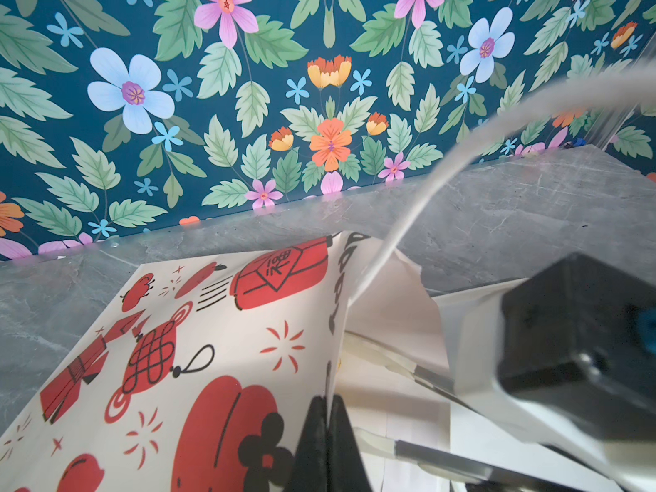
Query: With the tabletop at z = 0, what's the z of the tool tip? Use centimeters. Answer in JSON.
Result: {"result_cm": 20.2}
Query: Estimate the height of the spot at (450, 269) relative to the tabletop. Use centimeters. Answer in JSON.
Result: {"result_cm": 0.0}
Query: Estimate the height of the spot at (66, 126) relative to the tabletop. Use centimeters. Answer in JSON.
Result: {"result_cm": 15.2}
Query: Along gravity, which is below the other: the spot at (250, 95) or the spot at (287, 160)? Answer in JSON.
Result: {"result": "spot at (287, 160)"}
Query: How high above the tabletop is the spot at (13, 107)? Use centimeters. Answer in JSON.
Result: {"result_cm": 17.9}
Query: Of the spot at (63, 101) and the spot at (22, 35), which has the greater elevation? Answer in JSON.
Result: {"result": "spot at (22, 35)"}
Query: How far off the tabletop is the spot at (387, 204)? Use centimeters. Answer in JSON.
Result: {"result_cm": 0.0}
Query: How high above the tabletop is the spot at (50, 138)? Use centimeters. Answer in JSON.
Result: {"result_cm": 14.2}
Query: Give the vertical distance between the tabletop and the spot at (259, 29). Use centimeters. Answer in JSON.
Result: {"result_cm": 22.3}
